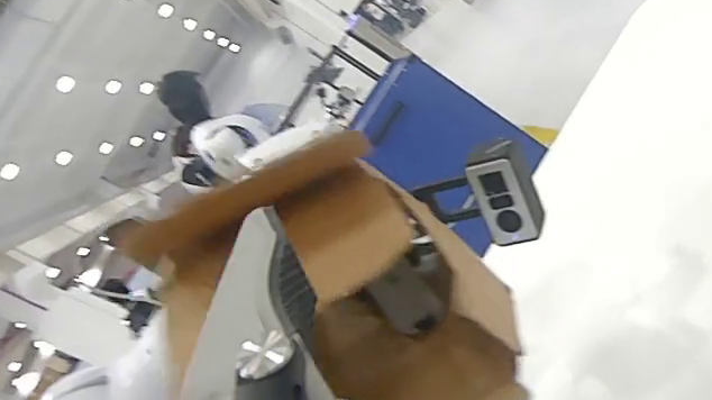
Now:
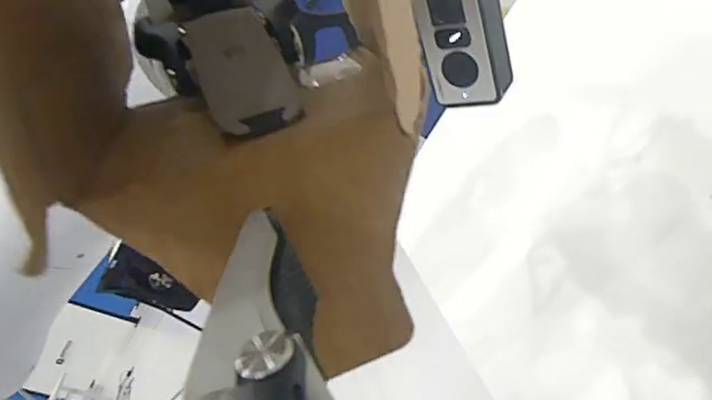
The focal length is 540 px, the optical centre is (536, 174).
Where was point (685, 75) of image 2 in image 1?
[692, 223]
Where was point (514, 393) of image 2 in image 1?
out of view
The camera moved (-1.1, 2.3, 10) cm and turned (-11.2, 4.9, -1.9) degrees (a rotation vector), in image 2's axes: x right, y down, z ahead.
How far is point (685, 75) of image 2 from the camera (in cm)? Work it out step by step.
Same point in image 1: (692, 223)
Lens distortion: small
Without the rotation = (692, 223) rotated by (11.2, -4.9, 1.9) degrees = (643, 121)
Shift in y = 121 - 75 = 46 px
Pixels from centre = 121 - 174 = -53 px
Depth = (focal length · move down - pixels from centre · move ahead) / shift = (540 · 2.3 - (-53) · 10) / 46 = (1242 - (-530)) / 46 = 1772 / 46 = 38.5 cm
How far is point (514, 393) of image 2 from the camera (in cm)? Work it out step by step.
Same point in image 1: out of view, so can't triangulate
Depth by eye ≈ 35.8 cm
